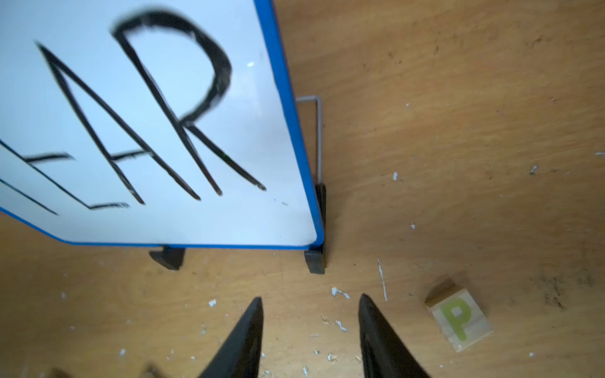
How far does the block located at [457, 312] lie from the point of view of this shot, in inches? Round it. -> 6
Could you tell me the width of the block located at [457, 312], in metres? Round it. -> 0.03
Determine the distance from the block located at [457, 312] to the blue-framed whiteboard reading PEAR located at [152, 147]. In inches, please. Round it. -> 9
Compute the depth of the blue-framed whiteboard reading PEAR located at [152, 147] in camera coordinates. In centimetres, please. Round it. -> 12
